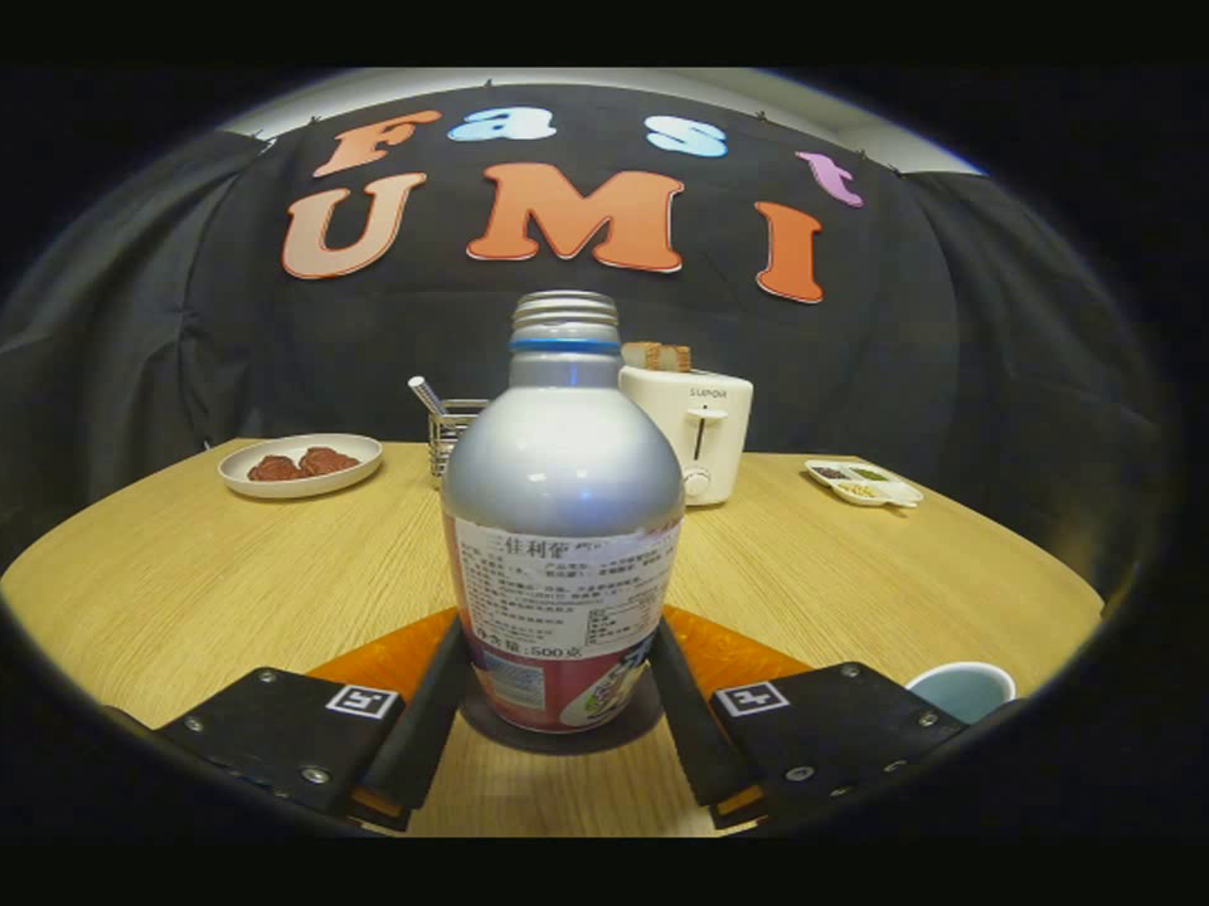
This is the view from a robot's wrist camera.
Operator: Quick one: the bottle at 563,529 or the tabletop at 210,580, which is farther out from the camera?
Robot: the tabletop
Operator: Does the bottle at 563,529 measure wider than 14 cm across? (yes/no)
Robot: no
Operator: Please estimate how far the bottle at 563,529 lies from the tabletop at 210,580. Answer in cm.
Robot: 31.1 cm
